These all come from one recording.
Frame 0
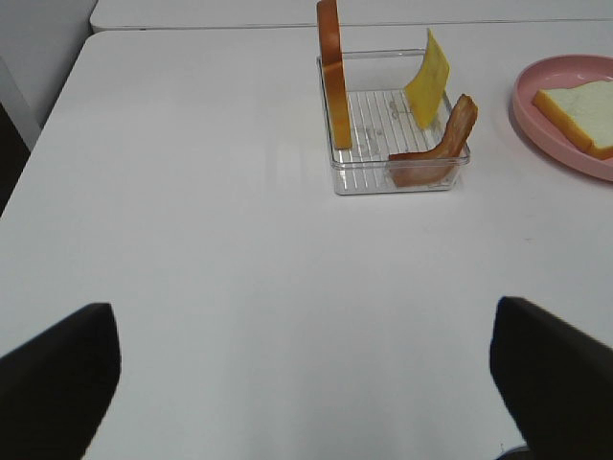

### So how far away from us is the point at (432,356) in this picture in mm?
371 mm.

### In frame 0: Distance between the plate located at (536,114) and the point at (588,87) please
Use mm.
74 mm.

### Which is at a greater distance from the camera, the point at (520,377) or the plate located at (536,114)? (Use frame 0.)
The plate located at (536,114).

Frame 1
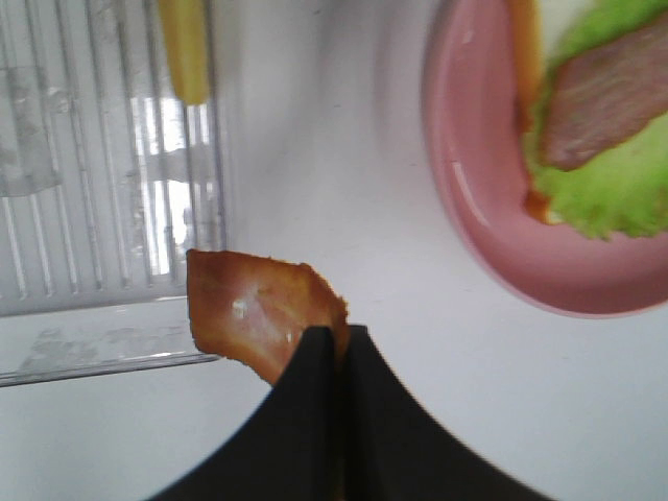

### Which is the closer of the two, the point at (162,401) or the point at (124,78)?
The point at (124,78).

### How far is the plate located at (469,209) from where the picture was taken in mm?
248 mm.

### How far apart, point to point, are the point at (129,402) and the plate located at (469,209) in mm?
193 mm.

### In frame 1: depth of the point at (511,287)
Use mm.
241 mm.

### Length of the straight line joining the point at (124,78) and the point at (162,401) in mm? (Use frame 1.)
157 mm.

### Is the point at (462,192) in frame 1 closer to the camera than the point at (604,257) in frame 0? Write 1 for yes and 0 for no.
1

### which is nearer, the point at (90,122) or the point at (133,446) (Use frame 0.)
The point at (133,446).

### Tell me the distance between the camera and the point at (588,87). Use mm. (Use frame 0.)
564 mm.

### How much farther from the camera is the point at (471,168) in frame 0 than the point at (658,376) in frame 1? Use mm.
191 mm.

